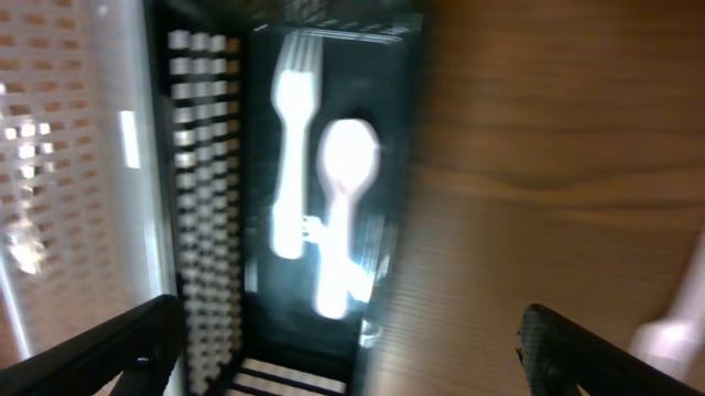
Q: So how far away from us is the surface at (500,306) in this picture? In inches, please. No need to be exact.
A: 10 inches
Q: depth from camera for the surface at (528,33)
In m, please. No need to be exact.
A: 0.20 meters
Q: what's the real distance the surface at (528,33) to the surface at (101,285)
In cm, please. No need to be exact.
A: 36 centimeters
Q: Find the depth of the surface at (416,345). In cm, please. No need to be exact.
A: 29 centimeters
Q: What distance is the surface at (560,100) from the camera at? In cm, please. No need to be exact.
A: 21 centimeters
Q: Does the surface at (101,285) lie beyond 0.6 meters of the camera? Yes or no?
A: No
